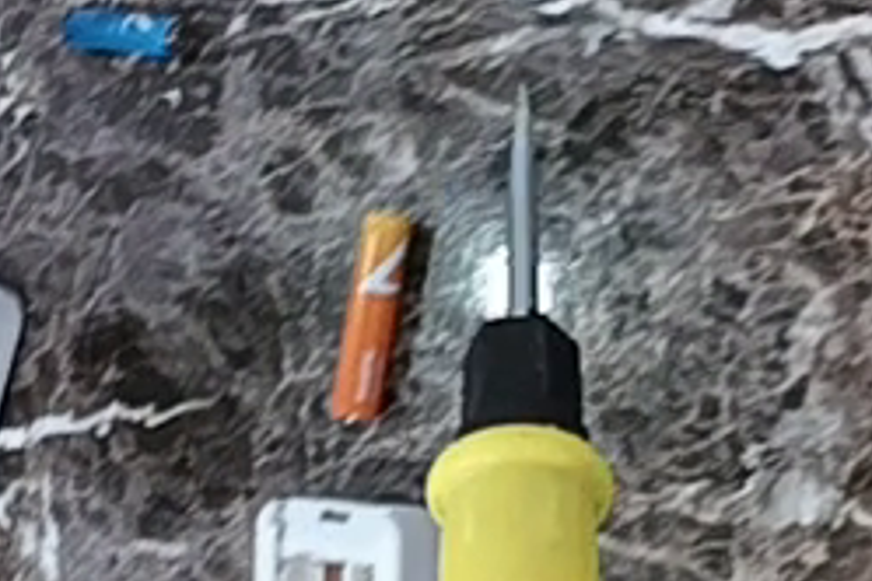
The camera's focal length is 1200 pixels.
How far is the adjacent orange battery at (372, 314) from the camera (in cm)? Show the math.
Actual size: about 4.3 cm
Edges: (355, 422), (389, 215)
Size in the image = sqrt((389 - 355)^2 + (422 - 215)^2) = 210 px
Distance = focal length * actual size / size in the image = 1200 * 4.3 / 210 = 24.6 cm
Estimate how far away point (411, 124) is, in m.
0.256
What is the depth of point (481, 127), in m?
0.248
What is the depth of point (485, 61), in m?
0.250
